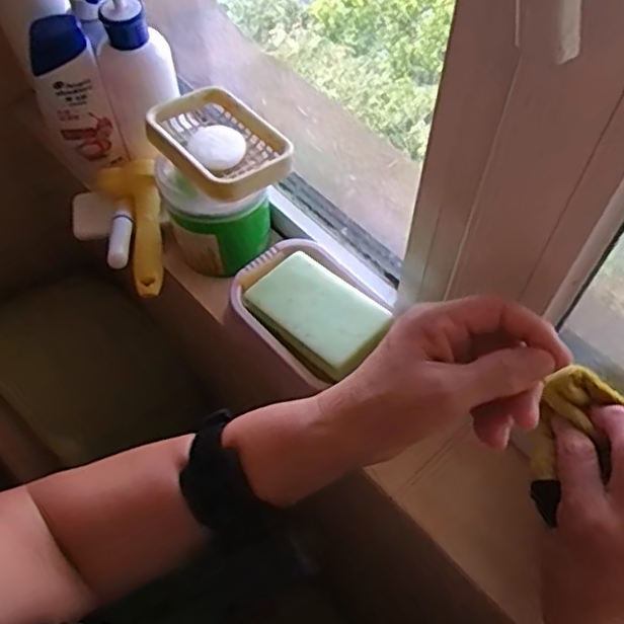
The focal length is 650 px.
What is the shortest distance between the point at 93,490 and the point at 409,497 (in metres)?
0.243

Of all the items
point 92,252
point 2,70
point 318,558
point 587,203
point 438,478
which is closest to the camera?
point 587,203

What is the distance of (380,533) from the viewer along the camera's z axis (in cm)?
128.6

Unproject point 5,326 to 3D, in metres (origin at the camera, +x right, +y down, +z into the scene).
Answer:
(-0.377, 0.018, 0.802)

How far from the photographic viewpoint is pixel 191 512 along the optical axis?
37.1 centimetres

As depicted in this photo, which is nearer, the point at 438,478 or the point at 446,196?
the point at 446,196

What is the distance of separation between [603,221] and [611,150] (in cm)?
4.4

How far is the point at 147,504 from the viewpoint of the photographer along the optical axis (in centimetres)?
36.7

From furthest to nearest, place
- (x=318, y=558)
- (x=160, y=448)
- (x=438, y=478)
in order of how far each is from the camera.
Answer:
(x=318, y=558) → (x=438, y=478) → (x=160, y=448)

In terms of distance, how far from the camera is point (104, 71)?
0.574 metres

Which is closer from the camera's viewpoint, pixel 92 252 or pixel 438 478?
pixel 438 478

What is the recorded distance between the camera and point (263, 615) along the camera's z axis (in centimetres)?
129.1

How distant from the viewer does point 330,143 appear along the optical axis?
516mm

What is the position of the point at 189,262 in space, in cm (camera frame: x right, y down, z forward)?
(-11.3, -4.5, 60.2)

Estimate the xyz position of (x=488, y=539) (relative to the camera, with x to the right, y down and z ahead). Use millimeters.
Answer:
(132, 170, 488)

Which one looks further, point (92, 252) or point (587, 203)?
point (92, 252)

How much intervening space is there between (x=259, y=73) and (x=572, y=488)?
57.1 centimetres

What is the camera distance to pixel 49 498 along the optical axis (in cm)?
37.1

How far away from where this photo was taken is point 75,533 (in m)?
0.357

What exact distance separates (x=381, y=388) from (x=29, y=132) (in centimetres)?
57.9

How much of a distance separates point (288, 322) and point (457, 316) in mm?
201

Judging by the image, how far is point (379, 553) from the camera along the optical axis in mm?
1275

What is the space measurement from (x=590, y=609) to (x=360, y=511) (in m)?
0.980
